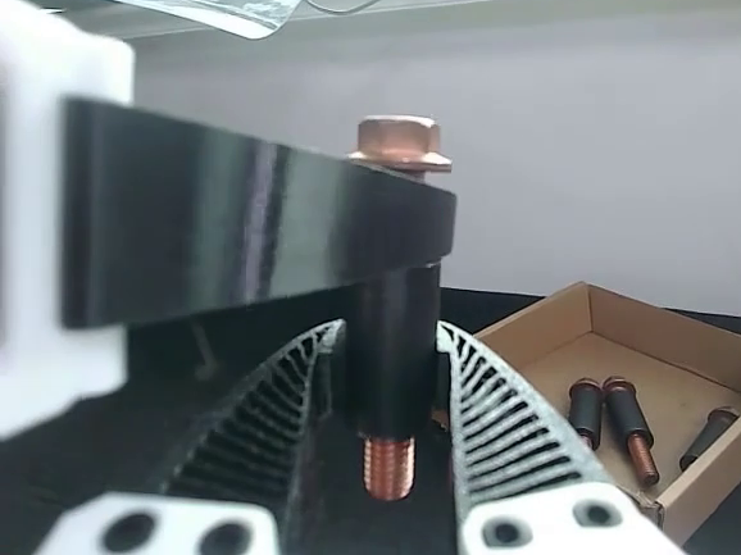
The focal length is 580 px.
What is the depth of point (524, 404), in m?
0.103
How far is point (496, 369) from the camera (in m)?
0.114
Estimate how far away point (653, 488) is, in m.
0.298
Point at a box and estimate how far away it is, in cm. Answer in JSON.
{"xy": [690, 368], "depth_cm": 37.9}
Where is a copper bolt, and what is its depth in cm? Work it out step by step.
Pixel: (389, 458)
Edges: (364, 469), (413, 469)
Apparent span = 413 - 364 = 49 px
True span ≈ 1.1 cm
Depth = focal length × true span / apparent span = 580 × 1.1 / 49 = 13.0 cm
